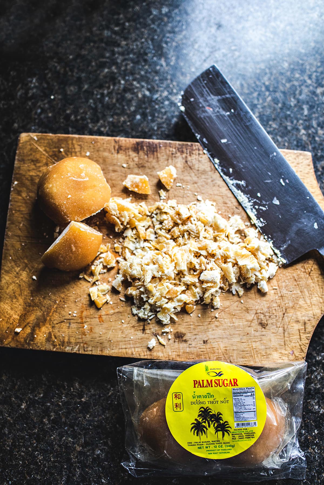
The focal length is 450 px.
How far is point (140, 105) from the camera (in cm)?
45.2
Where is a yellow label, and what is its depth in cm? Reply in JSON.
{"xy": [215, 409], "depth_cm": 34.9}
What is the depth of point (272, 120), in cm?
45.0
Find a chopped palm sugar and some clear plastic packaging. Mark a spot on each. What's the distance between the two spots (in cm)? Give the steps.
Chopped palm sugar: pixel (185, 255), depth ≈ 38.3 cm
Clear plastic packaging: pixel (182, 462), depth ≈ 35.0 cm
Difference in the image plane ≈ 16.0 cm
Depth difference = 38.3 - 35.0 = 3.3 cm
Total distance = √(difference in the image plane² + depth difference²) = √(16.0² + 3.3²) = 16.3 cm
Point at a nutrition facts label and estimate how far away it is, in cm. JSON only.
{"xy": [244, 404], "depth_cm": 34.9}
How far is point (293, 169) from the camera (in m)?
0.412
